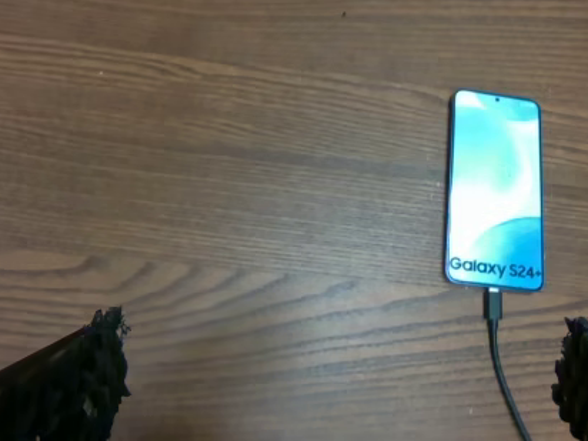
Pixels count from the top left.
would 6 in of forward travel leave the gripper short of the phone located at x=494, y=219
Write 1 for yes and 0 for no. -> 1
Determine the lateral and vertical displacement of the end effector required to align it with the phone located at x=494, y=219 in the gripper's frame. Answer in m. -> Right by 0.111 m, then down by 0.105 m.
